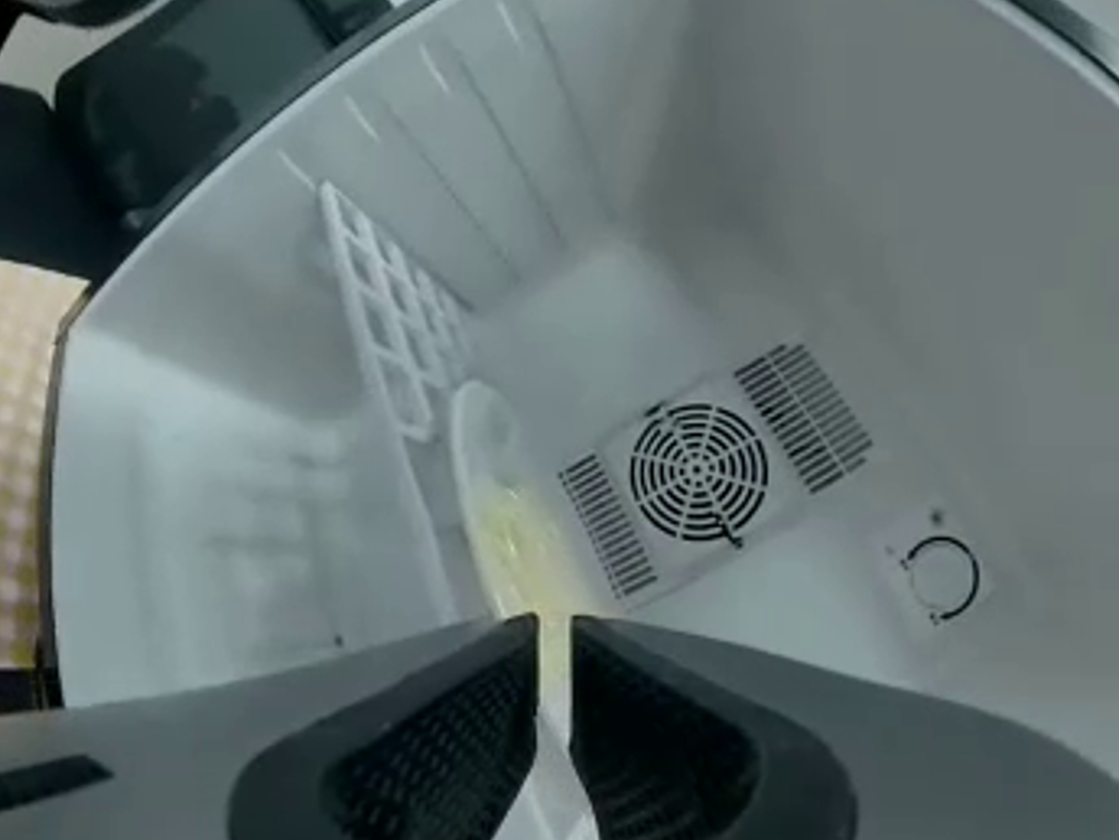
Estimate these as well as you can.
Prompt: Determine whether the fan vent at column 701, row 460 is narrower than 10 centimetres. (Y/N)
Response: Y

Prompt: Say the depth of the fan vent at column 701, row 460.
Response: 11.1 inches

